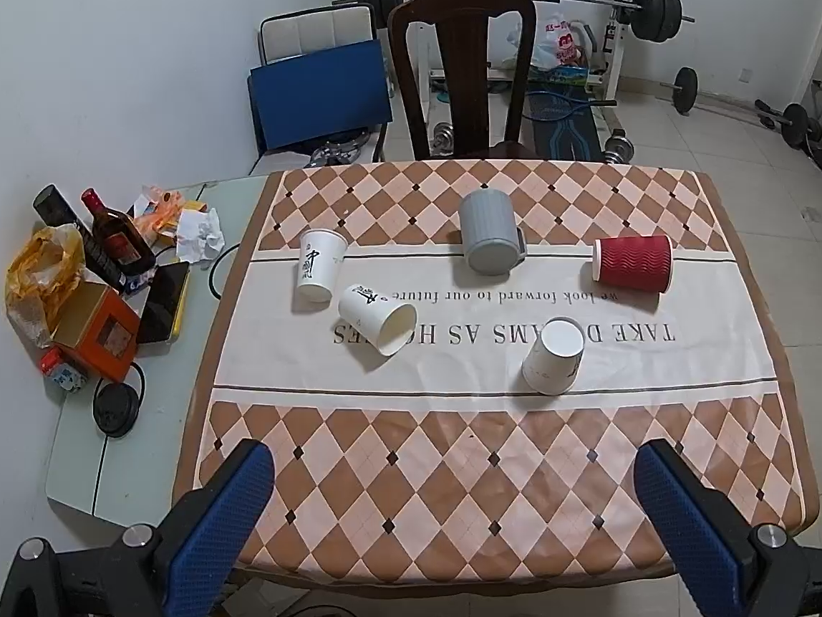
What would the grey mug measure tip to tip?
12.4 cm
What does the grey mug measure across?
7.6 cm
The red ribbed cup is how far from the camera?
55.5 cm
